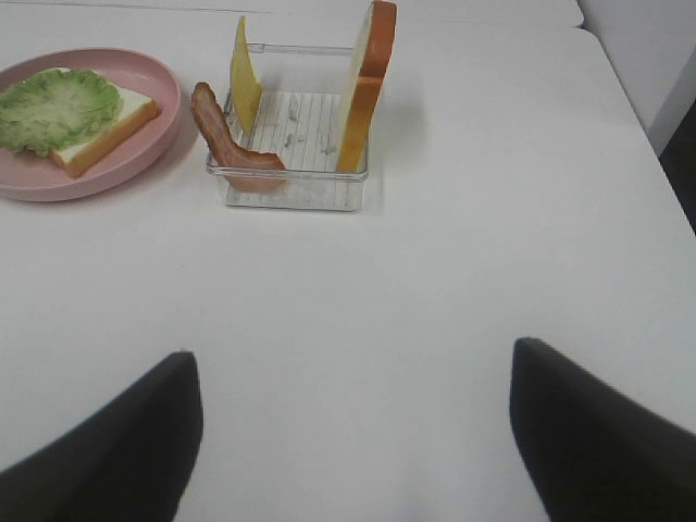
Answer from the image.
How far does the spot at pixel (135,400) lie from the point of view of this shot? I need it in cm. 9.3
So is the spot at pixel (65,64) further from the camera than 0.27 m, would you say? yes
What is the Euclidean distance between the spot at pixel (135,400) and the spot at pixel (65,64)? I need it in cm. 58.4
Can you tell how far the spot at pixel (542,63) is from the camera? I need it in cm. 62.5
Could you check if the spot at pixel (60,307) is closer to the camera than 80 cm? yes
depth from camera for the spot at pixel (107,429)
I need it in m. 0.085
